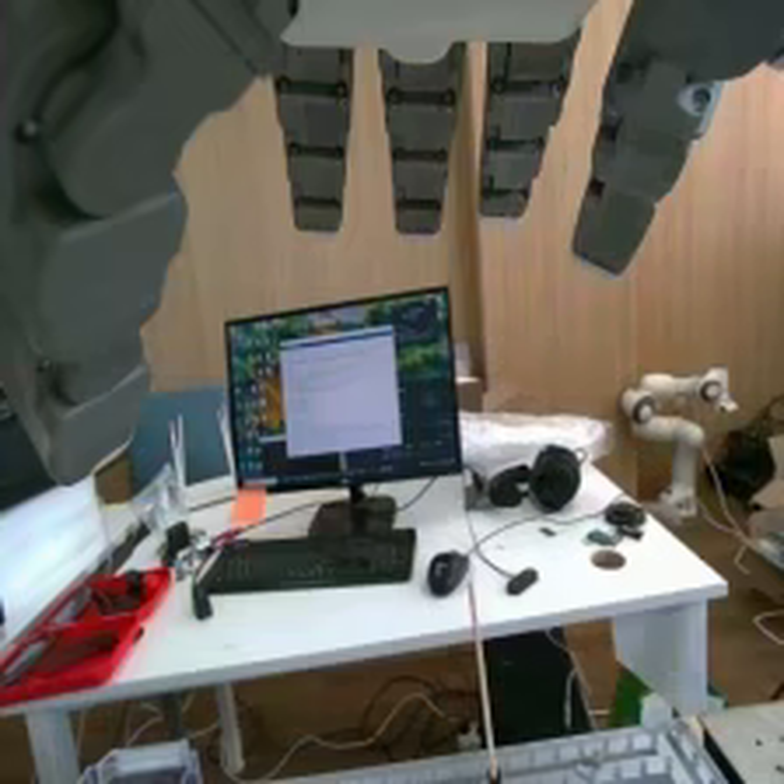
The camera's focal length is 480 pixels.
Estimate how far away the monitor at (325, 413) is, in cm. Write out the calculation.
Physical size ~ 53.6 cm
Opposite edges: (231, 422), (457, 401)
Apparent size = sqrt((457 - 231)**2 + (422 - 401)**2) = 227 px
Distance from the camera = focal length * physical size / apparent size = 480 * 53.6 / 227 = 113.3 cm
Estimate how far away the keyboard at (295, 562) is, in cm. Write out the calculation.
Physical size ~ 42.2 cm
Opposite edges: (210, 569), (409, 555)
Apparent size = sqrt((409 - 210)**2 + (569 - 555)**2) = 199 px
Distance from the camera = focal length * physical size / apparent size = 480 * 42.2 / 199 = 101.8 cm
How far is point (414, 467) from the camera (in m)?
1.090
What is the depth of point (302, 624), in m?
0.828
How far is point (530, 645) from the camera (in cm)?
112.2
